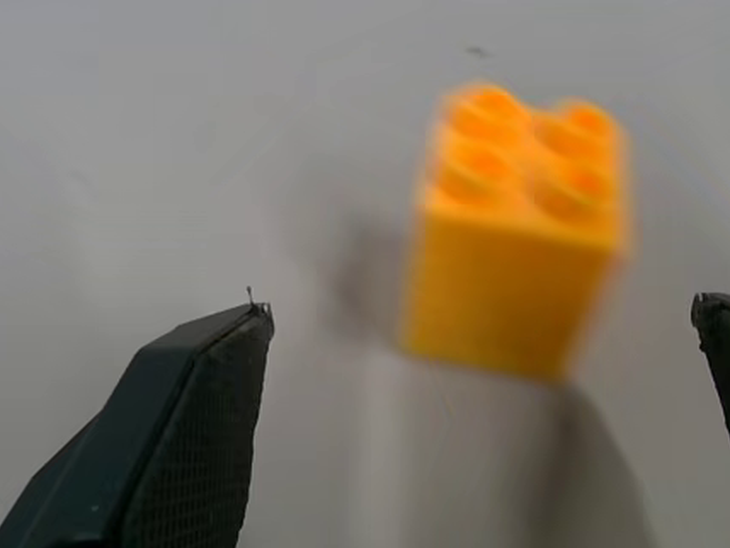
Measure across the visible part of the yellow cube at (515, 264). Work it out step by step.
Physical span: about 4.9 cm
Endpoints: (497, 369), (543, 111)
Apparent span = sqrt((543 - 497)^2 + (369 - 111)^2) = 262 px
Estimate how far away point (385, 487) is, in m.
0.11
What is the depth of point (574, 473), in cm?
11.9
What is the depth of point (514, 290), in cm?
11.5
